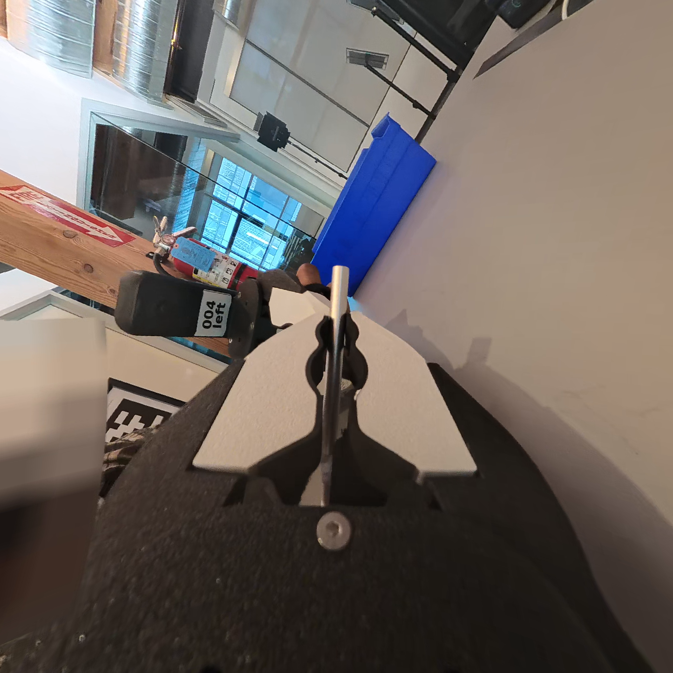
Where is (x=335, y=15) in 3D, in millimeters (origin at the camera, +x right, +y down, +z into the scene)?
(-12, -4253, 3746)

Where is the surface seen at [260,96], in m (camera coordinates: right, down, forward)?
(-1.126, -3.578, 4.210)

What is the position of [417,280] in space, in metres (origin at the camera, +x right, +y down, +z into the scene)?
(0.092, -0.063, 0.319)

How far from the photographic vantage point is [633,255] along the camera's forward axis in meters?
0.126

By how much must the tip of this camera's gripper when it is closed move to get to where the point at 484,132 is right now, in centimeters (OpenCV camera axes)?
(17.3, -22.9, 18.7)

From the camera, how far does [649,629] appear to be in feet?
0.260

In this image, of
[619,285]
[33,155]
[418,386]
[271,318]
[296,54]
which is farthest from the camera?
[296,54]

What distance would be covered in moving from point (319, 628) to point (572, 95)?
1.105 ft

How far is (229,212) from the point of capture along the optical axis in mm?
4309

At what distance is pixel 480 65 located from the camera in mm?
457

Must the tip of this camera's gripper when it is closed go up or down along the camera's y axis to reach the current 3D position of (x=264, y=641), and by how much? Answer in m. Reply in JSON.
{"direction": "down", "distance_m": 0.050}

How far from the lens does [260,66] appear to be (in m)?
4.033

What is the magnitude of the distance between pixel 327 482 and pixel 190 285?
0.578 feet

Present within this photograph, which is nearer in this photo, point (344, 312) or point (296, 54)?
point (344, 312)

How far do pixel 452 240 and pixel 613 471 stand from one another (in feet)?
0.774

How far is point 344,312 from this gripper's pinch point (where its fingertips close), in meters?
0.016

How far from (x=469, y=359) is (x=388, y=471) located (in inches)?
5.77

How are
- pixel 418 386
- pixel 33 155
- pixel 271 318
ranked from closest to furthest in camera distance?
pixel 418 386 < pixel 271 318 < pixel 33 155

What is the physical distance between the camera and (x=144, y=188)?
9.905 ft

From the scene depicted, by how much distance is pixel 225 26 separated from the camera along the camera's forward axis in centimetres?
377.0

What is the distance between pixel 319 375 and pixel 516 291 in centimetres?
14.7

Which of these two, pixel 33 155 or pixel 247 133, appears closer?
pixel 33 155

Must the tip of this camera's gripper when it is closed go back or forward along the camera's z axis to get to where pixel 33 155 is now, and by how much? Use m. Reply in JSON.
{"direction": "forward", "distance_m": 1.710}

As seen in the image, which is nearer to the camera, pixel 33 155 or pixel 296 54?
pixel 33 155

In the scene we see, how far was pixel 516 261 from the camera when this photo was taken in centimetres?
19.1

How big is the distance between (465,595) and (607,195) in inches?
7.92

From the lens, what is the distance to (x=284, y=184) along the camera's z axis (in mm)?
4497
